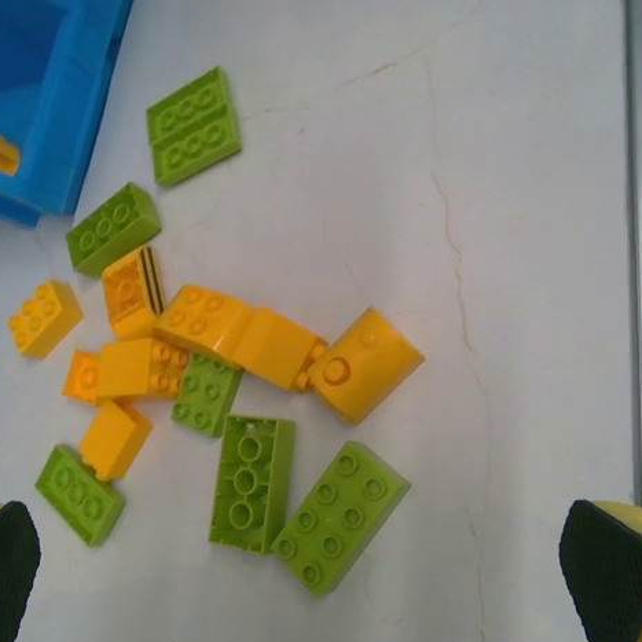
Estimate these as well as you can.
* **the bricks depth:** 27 cm.
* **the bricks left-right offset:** 2 cm left.
